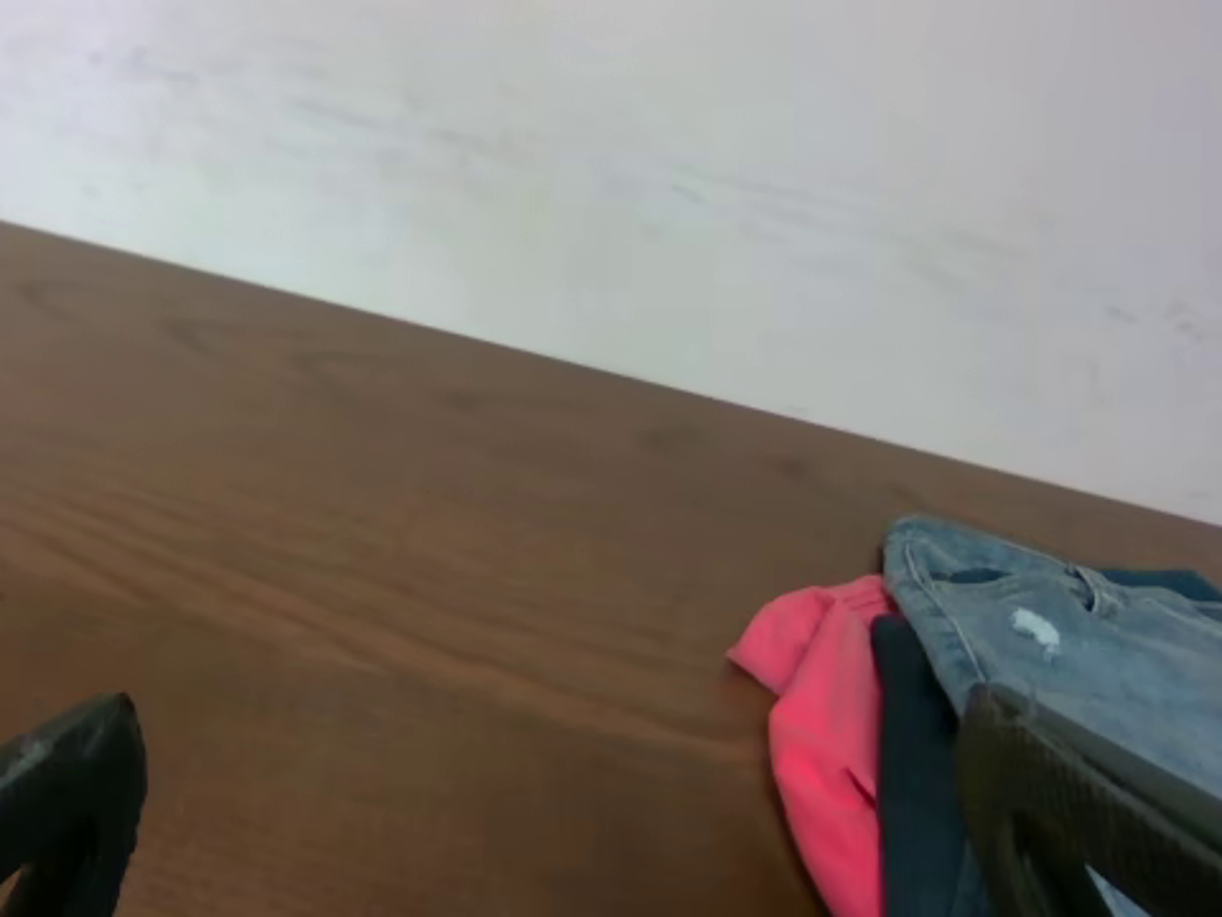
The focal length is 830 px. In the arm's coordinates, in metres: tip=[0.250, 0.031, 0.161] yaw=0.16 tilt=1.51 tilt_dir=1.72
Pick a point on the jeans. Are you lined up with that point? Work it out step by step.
Jeans: pixel (1123, 666)
Where the gripper would land if it went straight down: below the image
Offset right in the image ≈ 0.261 m
Offset up in the image ≈ 0.192 m
Image right, in the arm's axes = (cos(yaw), sin(yaw)) = (cos(0.16), sin(0.16)) = (0.987, 0.159)
Image up, in the arm's axes = (-sin(yaw), cos(yaw)) = (-0.159, 0.987)
Move = offset right × image right + offset up × image up = 0.261 × (0.987, 0.159) + 0.192 × (-0.159, 0.987) = (0.227, 0.231) m
Target = tip + move = (0.250, 0.031) + (0.227, 0.231) = (0.477, 0.262) m
Length of the move = √(0.227² + 0.231²) = 0.324 m
Lined up (within 0.02 m)? 0.324 ≥ 0.02, so no
